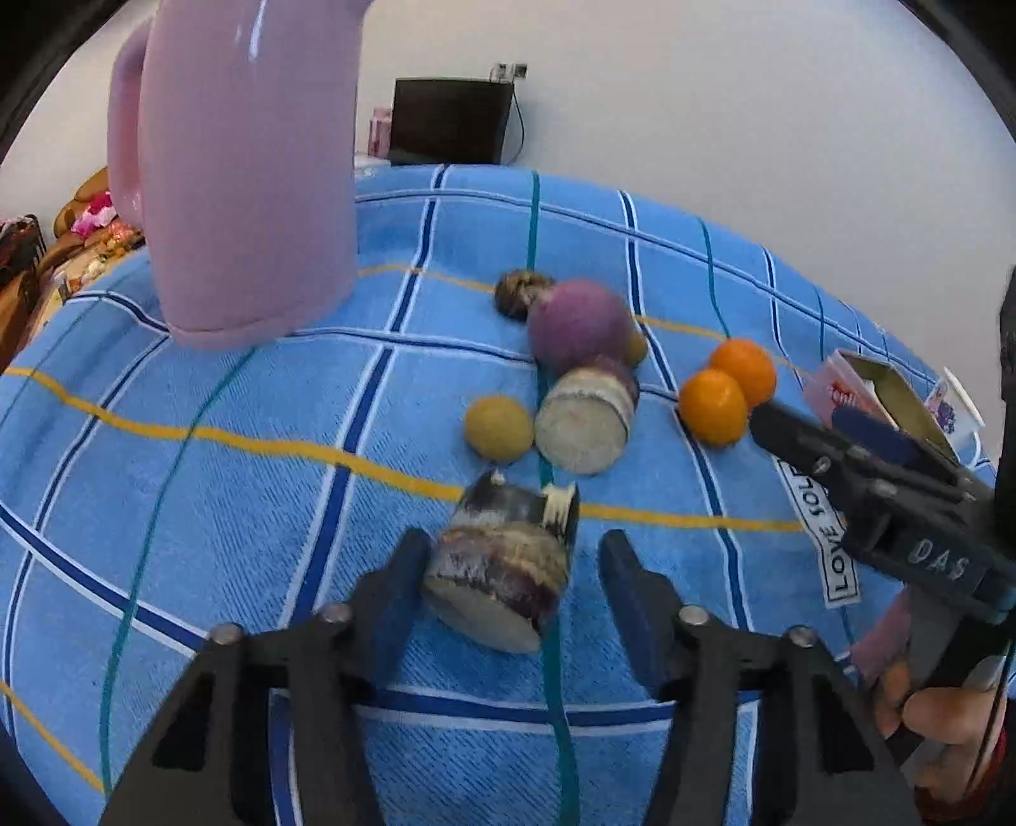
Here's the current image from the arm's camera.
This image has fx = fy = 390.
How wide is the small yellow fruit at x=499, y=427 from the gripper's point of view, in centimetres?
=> around 2.6 cm
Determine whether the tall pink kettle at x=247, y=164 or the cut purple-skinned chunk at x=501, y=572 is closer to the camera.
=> the cut purple-skinned chunk
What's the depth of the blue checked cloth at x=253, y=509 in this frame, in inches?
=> around 4.4 in
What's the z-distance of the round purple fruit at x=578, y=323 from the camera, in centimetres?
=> around 15.2 cm
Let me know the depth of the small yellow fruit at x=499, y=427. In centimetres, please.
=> around 14.0 cm
